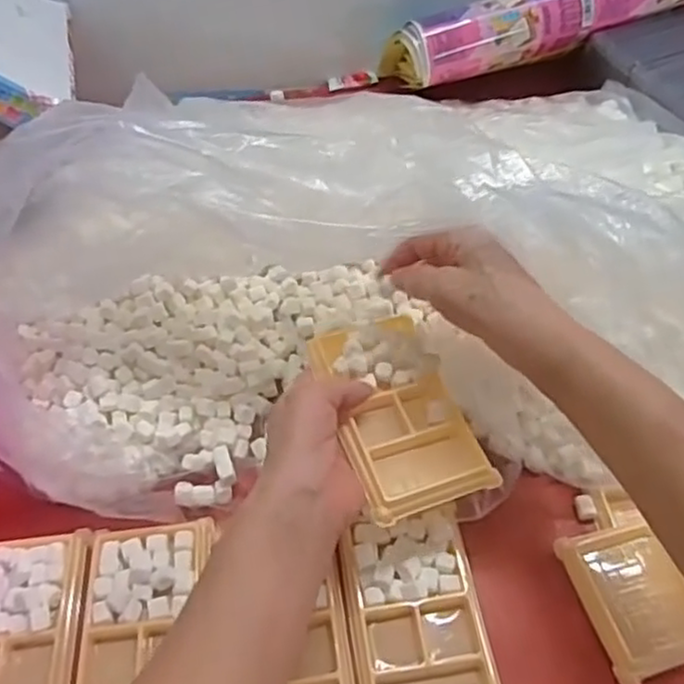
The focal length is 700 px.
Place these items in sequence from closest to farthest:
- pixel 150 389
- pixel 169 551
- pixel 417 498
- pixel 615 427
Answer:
pixel 615 427, pixel 417 498, pixel 169 551, pixel 150 389

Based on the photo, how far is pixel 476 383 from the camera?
508 mm

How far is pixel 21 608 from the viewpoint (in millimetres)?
453

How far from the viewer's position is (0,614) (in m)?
0.453

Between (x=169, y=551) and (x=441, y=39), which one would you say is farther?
(x=441, y=39)

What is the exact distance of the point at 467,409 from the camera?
509mm

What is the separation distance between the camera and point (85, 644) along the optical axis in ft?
1.463

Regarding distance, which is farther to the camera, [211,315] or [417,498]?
[211,315]

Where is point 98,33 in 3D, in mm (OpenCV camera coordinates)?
(-252, -320, 680)

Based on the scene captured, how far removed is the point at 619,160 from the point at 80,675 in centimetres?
52.5

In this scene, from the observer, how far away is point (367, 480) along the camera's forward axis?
42.8cm

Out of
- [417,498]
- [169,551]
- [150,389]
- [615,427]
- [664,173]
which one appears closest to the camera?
[615,427]

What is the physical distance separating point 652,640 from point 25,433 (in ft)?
1.340

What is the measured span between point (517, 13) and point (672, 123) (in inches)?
7.01

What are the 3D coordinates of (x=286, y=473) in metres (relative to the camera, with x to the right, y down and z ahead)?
(-0.030, 0.068, 0.384)

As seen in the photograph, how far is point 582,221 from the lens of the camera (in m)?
0.391

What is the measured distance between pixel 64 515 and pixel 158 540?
0.080 meters

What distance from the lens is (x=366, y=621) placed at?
44.7 centimetres

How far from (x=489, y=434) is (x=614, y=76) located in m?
0.394

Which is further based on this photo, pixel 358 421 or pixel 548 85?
pixel 548 85

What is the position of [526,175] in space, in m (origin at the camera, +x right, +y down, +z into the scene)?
(0.104, -0.095, 0.388)

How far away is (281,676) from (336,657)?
96mm

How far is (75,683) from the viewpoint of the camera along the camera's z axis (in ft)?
1.424
